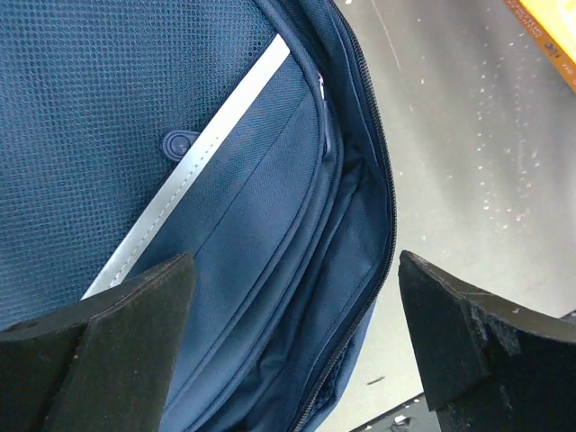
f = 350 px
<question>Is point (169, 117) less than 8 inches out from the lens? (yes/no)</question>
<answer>yes</answer>
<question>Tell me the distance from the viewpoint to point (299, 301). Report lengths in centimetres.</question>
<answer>19.3 centimetres</answer>
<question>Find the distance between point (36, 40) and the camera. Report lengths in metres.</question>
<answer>0.121 metres</answer>
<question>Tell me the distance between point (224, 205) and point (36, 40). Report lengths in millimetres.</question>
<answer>89 millimetres</answer>
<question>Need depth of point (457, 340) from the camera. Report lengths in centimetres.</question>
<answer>9.4 centimetres</answer>
